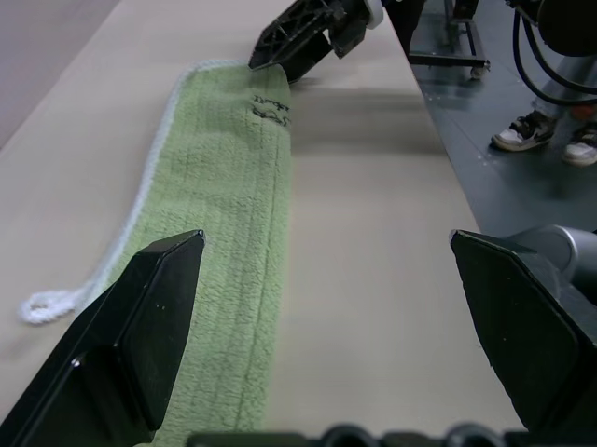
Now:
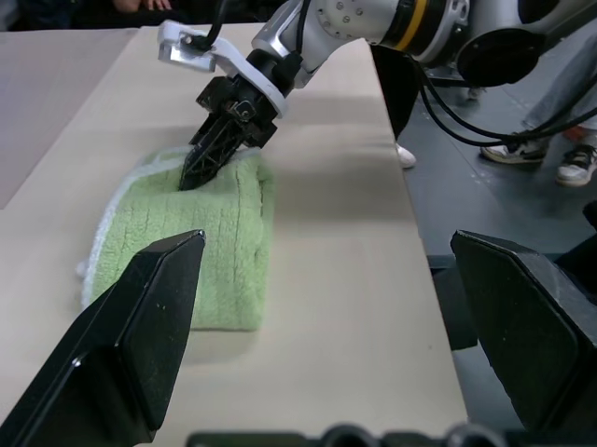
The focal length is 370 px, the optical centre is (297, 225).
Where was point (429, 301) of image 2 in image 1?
hidden
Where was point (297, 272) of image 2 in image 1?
[325, 260]
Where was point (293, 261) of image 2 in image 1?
[319, 246]
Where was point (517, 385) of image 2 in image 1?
on the gripper
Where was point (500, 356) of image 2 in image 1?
on the gripper
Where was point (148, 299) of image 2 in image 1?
on the gripper
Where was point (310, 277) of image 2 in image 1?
[342, 266]
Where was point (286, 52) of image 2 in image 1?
out of view
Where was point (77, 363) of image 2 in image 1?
on the gripper
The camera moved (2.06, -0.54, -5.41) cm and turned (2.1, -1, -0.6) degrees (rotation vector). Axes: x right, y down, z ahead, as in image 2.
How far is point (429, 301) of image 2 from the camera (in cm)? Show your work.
Match in image 1: hidden, so can't triangulate
Depth by eye ≈ 25.8 cm
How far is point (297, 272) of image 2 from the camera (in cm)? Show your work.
Match in image 1: (325, 260)
Lens distortion: small
With the camera's turn undone = (325, 260) rotated by (-2.1, 1, 0.6) degrees = (331, 274)
Parallax in x = 331 - 297 = 34 px
Pixels from centre = 331 - 297 = 34 px
Depth = (focal length × move right - pixels from centre × move ahead) / parallax = (370 × 2.06 - 34 × (-5.41)) / 34 = (762.2 - (-183.94)) / 34 = 946.14 / 34 = 27.8 cm
